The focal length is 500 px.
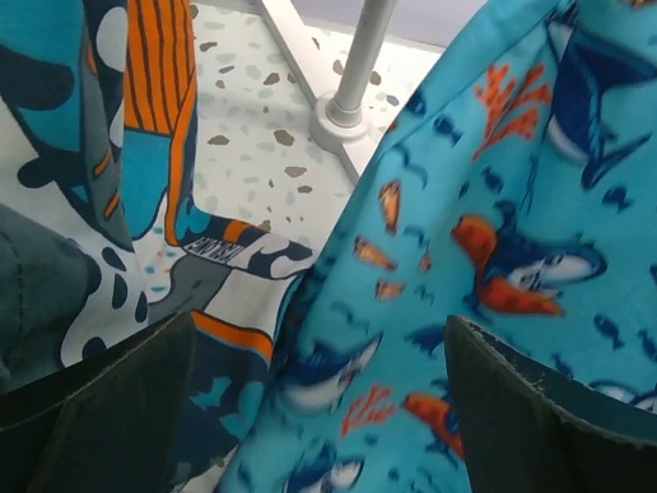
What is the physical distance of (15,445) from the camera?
68 millimetres

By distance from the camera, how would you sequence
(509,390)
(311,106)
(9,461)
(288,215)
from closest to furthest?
(9,461) → (509,390) → (288,215) → (311,106)

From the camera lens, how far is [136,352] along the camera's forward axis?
0.362 ft

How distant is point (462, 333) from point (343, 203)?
34.8 cm

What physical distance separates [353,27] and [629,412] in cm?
56.4

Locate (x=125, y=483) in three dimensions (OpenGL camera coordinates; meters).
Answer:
(-0.042, -0.049, -0.102)

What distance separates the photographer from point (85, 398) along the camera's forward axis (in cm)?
8.7

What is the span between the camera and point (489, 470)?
0.105m

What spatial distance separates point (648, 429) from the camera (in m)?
0.067

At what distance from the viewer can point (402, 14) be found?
1.829 ft

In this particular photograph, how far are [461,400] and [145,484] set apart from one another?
0.259ft

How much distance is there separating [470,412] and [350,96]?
1.200ft

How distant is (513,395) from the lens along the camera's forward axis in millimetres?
91

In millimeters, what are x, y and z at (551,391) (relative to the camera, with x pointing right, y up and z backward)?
(40, -26, -87)

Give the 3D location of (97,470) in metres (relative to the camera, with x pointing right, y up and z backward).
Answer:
(-0.042, -0.041, -0.091)

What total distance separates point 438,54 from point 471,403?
53.2 cm

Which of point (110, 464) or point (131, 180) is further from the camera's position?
point (131, 180)

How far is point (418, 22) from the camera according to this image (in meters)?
0.564

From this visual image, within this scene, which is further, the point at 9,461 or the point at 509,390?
the point at 509,390

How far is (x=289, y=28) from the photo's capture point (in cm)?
51.5

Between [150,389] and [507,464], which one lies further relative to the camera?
[150,389]

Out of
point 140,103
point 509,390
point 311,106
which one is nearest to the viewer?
point 509,390

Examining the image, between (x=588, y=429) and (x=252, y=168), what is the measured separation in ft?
1.398
